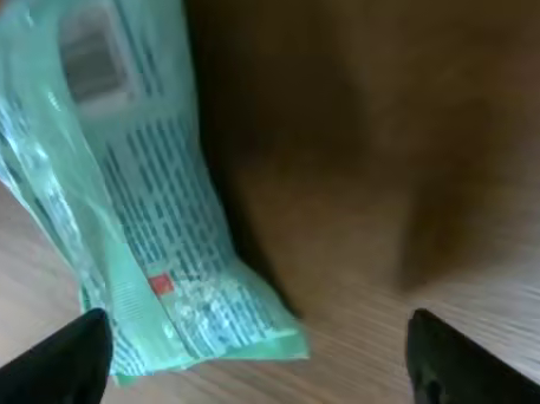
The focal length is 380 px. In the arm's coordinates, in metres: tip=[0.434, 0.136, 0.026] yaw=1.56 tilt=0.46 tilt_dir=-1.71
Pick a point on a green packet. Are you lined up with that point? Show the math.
Green packet: pixel (60, 80)
Where the gripper would land: (298, 267)
Error right in the image ≈ -0.044 m
Error up in the image ≈ 0.059 m
Image right, in the arm's axes = (cos(yaw), sin(yaw)) = (cos(1.56), sin(1.56)) = (0.011, 1.000)
Image up, in the arm's axes = (-sin(yaw), cos(yaw)) = (-1.000, 0.011)
Move = error right × image right + error up × image up = -0.044 × (0.011, 1.000) + 0.059 × (-1.000, 0.011) = (-0.059, -0.043) m
New position = tip + move = (0.434, 0.136) + (-0.059, -0.043) = (0.375, 0.093) m
Distance to move = √((-0.059)² + (-0.043)²) = 0.073 m
Lined up (within 0.02 m)? 0.073 ≥ 0.02, so no
